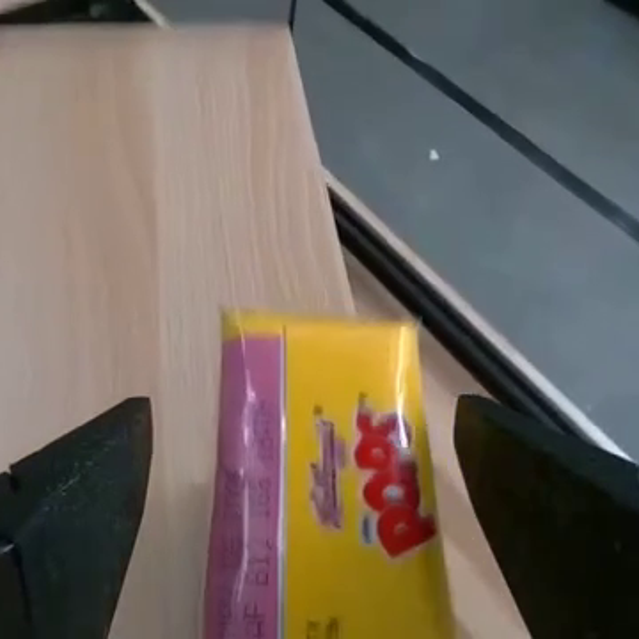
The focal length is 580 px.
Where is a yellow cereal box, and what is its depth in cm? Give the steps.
Position in the image: (325, 570)
Edges: (217, 475), (432, 475)
Apparent span = 432 - 217 = 215 px
Real span ≈ 3.8 cm
Distance = focal length * real span / apparent span = 580 * 3.8 / 215 = 10.3 cm
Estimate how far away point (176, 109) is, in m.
0.33
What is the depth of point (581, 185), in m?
1.74
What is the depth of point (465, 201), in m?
1.68
